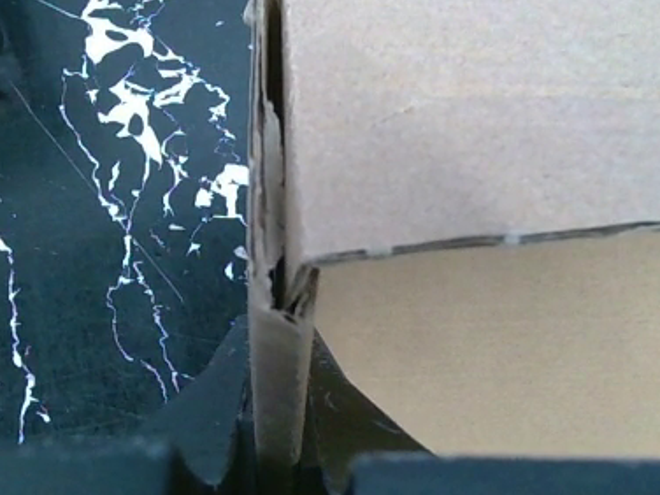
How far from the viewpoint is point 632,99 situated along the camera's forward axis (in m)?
0.092

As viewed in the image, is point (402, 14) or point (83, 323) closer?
point (402, 14)

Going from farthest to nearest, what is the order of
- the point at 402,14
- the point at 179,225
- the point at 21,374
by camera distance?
1. the point at 179,225
2. the point at 21,374
3. the point at 402,14

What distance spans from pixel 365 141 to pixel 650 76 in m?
0.042

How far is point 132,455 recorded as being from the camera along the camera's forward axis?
36mm

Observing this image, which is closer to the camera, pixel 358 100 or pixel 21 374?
pixel 358 100

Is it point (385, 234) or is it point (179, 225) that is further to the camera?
point (179, 225)

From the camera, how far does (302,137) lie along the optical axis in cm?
8.4

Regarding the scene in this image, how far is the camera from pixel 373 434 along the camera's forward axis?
8.9 cm

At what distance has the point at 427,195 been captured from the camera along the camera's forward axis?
8.0cm

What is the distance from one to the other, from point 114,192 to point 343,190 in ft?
0.645

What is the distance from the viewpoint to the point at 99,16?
28.1 cm

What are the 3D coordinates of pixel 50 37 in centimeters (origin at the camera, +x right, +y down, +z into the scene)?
(-11.5, -8.6, 27.6)

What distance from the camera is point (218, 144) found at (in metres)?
0.267

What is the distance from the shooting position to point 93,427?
0.229 meters

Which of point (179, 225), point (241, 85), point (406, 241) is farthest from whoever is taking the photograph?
point (241, 85)

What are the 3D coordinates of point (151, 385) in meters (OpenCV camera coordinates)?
(-0.062, 0.048, 0.235)

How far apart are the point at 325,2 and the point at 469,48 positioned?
0.022 m

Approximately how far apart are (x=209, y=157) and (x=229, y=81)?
0.035m

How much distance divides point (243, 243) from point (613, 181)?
0.184m

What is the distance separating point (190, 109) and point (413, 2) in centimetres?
18.3

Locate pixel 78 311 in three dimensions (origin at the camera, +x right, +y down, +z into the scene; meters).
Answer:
(-0.090, 0.023, 0.241)

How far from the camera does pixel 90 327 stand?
24.0cm
